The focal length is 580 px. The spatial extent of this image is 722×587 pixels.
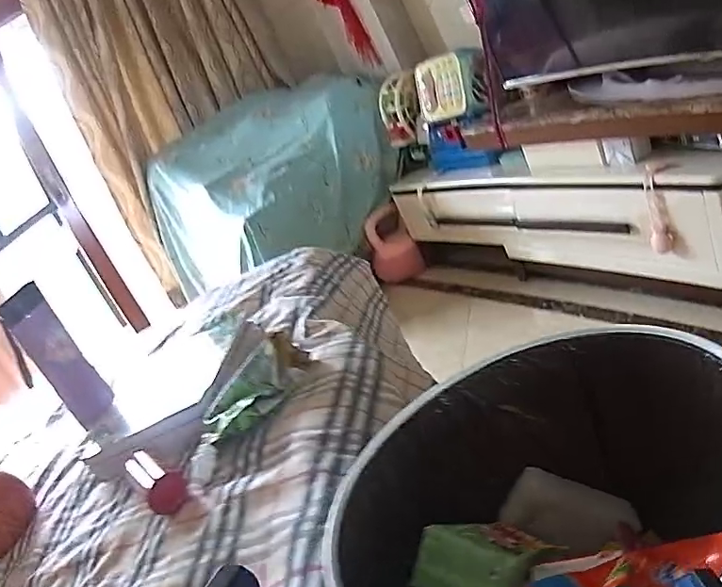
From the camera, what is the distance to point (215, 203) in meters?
1.98

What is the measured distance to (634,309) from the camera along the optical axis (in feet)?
3.96

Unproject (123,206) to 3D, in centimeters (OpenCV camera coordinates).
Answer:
(-108.5, -43.1, 249.2)

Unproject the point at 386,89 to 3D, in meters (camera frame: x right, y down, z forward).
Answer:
(0.063, -0.669, 1.822)

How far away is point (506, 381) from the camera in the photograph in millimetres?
313

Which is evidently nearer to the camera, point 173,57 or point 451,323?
point 451,323

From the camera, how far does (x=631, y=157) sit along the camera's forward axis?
1124 mm

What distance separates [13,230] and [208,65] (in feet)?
6.73

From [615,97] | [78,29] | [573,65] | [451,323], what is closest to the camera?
[615,97]

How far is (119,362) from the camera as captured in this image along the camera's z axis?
2.632ft

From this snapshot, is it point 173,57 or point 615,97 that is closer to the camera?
point 615,97

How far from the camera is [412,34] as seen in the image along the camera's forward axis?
6.415 ft

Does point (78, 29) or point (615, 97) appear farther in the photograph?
point (78, 29)

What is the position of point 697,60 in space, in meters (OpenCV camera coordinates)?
(0.677, -0.539, 1.024)

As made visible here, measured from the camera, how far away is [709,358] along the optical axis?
0.747 ft

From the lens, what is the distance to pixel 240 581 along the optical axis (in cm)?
9.8

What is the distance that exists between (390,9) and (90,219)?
1654 millimetres

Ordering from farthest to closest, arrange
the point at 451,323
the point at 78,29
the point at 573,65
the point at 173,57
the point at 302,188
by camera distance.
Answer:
the point at 173,57 → the point at 78,29 → the point at 302,188 → the point at 451,323 → the point at 573,65

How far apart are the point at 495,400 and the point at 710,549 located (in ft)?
0.50

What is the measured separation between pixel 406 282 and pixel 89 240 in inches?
64.13

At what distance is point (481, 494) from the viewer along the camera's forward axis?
0.31 metres

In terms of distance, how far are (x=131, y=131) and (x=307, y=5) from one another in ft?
3.11

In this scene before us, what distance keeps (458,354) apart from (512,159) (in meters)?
0.55
